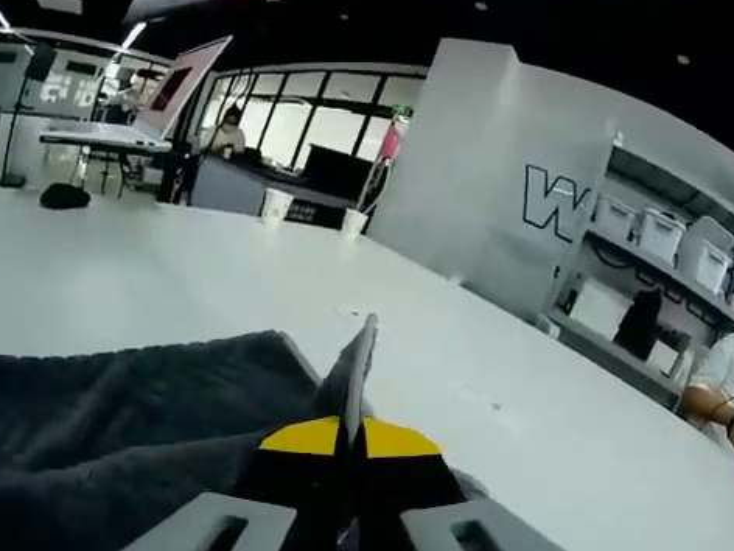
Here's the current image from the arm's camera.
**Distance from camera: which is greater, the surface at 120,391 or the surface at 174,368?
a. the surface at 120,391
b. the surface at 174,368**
b. the surface at 174,368

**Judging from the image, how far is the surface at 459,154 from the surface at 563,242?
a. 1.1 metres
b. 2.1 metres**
a. 1.1 metres

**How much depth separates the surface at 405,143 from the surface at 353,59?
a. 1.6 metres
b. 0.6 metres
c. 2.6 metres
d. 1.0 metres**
d. 1.0 metres

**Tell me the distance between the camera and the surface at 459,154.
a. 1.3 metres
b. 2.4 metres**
b. 2.4 metres

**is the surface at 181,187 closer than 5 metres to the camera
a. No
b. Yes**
b. Yes

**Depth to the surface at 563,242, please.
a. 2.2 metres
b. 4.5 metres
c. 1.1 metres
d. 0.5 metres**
a. 2.2 metres

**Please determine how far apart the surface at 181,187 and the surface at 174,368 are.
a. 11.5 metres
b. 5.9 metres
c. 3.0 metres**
c. 3.0 metres

